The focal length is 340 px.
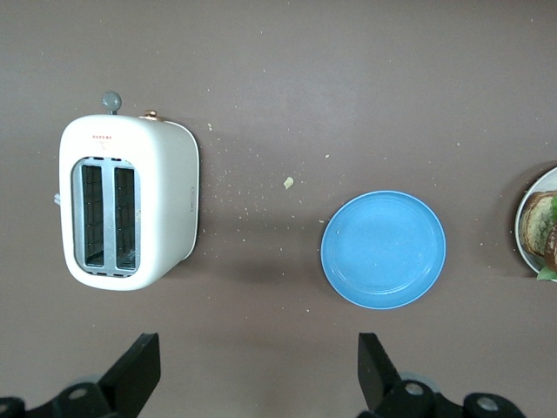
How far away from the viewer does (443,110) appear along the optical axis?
516mm

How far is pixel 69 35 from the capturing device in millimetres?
531

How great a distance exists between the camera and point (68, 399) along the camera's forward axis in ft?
0.329

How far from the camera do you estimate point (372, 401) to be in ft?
0.400

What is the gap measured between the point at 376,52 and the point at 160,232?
40.7 centimetres

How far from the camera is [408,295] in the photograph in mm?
556

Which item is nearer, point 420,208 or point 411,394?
point 411,394

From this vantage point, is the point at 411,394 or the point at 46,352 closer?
the point at 411,394

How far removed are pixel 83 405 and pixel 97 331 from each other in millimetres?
622

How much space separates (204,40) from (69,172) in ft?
0.928

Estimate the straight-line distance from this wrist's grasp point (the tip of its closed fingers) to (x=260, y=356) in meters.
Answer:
0.493

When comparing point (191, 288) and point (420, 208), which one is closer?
point (420, 208)

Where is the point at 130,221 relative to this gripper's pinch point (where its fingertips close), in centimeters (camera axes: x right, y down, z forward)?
(-19.4, -5.0, 29.0)

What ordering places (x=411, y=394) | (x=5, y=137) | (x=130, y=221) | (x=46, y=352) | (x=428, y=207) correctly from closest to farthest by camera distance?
(x=411, y=394) → (x=130, y=221) → (x=428, y=207) → (x=5, y=137) → (x=46, y=352)

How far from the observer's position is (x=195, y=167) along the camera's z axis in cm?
52.5

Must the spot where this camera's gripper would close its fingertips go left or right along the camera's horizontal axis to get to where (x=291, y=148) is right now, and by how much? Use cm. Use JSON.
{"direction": "right", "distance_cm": 2.6}

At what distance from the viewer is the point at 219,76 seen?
1.731 feet

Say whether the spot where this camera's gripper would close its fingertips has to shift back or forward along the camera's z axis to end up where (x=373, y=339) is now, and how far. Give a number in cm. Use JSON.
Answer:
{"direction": "back", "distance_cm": 2.5}

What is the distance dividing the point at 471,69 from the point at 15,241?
32.13 inches

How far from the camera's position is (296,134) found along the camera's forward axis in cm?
53.7

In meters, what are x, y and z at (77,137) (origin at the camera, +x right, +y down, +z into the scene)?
(-0.240, -0.089, 0.393)

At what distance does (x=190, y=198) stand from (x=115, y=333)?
319mm

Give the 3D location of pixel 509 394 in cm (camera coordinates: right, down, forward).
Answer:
(40.7, 32.3, 59.6)

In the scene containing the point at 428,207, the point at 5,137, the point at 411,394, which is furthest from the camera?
the point at 5,137

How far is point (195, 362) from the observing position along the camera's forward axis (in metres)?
0.625

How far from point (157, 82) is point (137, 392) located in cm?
51.3

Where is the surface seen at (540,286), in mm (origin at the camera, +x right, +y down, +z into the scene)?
(433, 122, 558)
